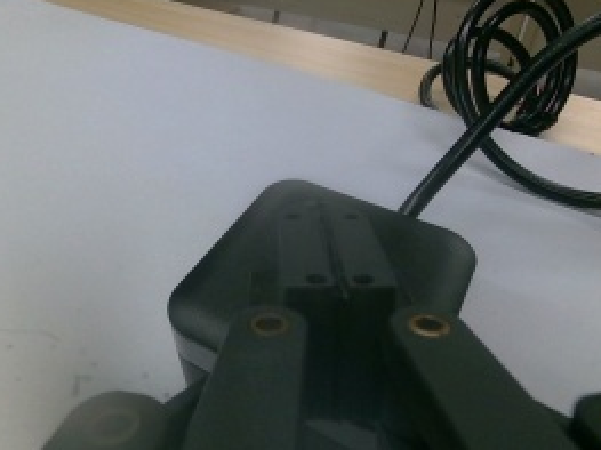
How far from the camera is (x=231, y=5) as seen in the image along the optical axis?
5.116 ft

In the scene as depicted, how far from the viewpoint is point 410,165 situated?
9.55 inches

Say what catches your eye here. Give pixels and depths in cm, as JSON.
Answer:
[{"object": "dark square block", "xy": [327, 252], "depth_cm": 9.0}]

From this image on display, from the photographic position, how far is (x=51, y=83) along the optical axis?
0.972 feet

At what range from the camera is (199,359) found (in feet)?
0.344

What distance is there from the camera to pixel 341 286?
0.265 ft

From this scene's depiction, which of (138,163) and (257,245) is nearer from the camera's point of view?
(257,245)

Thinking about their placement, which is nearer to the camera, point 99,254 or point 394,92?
point 99,254

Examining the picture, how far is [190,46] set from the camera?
1.094 ft

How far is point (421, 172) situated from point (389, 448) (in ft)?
0.595

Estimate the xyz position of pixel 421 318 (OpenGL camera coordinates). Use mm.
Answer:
(17, -13, -72)

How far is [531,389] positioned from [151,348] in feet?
0.404

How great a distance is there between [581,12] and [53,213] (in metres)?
1.308

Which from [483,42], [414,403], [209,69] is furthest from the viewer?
[209,69]

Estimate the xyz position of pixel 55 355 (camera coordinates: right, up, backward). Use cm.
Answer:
(-8.2, -4.4, -16.2)

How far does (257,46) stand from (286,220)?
0.309 meters

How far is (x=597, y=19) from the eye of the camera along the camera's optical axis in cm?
16.3

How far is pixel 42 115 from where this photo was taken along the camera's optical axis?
0.271m
